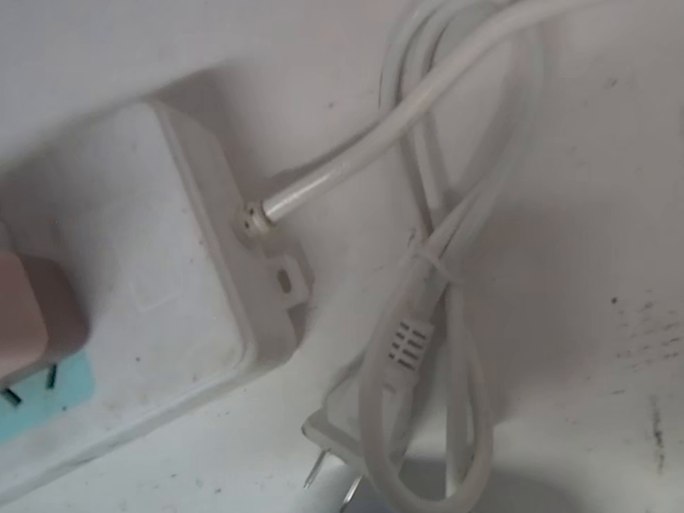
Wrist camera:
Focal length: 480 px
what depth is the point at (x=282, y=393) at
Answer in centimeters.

16.5

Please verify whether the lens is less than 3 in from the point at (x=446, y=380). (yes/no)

no

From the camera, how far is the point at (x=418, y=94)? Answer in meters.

0.147

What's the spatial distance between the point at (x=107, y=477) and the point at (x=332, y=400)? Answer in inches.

3.3

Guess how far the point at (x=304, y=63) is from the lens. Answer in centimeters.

17.3

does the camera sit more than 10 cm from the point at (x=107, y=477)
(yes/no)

yes

